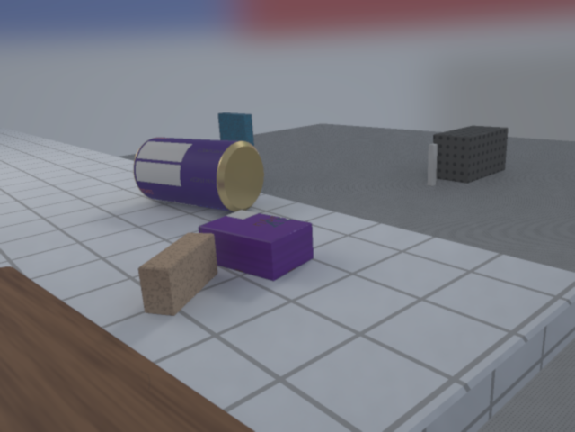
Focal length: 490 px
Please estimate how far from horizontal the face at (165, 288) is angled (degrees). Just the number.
89

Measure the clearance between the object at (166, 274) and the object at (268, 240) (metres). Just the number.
0.010

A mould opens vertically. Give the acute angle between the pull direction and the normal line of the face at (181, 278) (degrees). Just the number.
90

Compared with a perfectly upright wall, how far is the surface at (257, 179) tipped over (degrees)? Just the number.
0

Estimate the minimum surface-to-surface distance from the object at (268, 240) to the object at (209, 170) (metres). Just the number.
0.065

